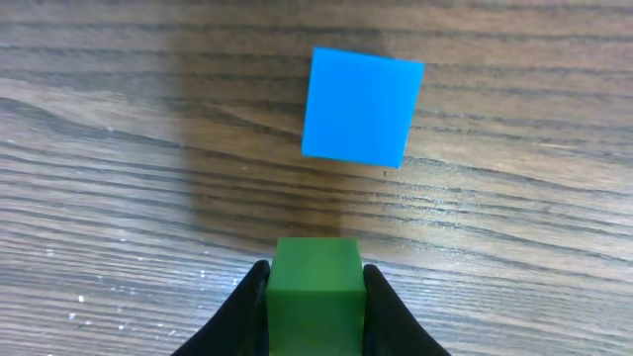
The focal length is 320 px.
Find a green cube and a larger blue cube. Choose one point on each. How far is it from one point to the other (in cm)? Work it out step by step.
Green cube: pixel (315, 290), depth ~ 8.0 cm
Larger blue cube: pixel (363, 89), depth ~ 7.9 cm
Gap in the image plane ~ 5.1 cm
Depth gap = 8.0 - 7.9 = 0.1 cm
Total distance = sqrt(gap in the image plane**2 + depth gap**2) = sqrt(5.1**2 + 0.1**2) = 5.1 cm
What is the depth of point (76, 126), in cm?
10.9
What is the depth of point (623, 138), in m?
0.107
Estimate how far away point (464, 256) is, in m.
0.123
